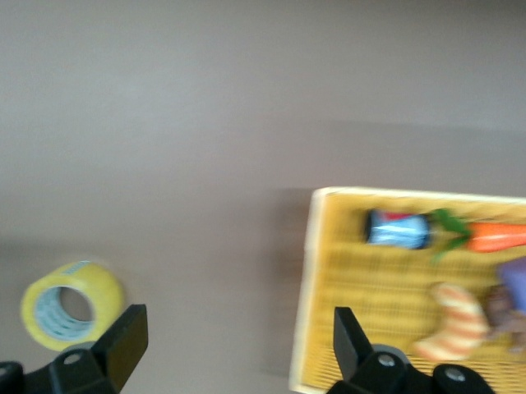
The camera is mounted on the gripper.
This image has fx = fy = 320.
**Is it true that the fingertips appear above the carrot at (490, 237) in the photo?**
No.

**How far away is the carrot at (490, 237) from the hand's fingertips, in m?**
About 0.391 m straight-line.

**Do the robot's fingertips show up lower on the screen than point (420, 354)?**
No.

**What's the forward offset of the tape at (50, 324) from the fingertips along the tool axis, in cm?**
Roughly 25.5 cm ahead of the tips.

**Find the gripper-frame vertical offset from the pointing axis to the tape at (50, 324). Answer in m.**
Go 0.144 m down.

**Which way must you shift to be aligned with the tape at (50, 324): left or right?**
The tape at (50, 324)? left.

